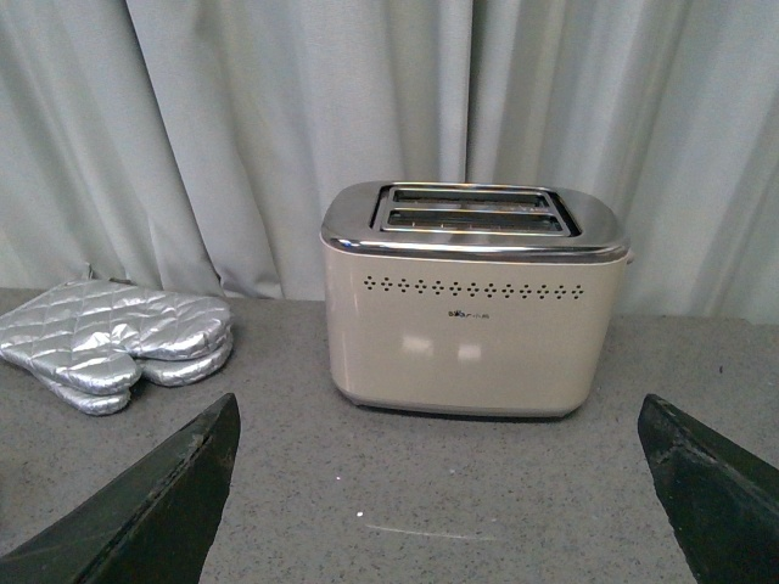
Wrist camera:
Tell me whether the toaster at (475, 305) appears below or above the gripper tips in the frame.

above

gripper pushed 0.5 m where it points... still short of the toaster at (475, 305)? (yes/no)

no

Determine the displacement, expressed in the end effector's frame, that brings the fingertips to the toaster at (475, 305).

right by 0.059 m, down by 0.129 m, forward by 0.255 m

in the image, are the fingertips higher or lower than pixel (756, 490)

higher

